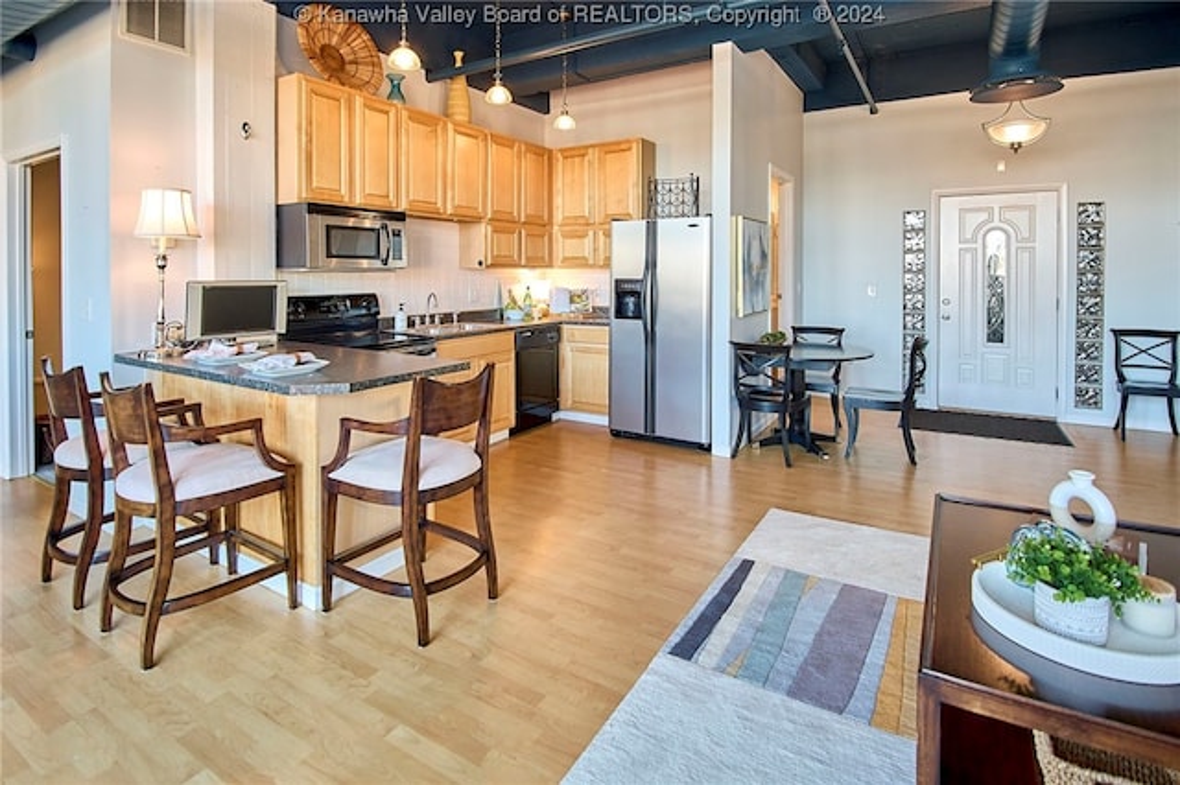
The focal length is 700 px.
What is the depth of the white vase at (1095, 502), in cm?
169.0
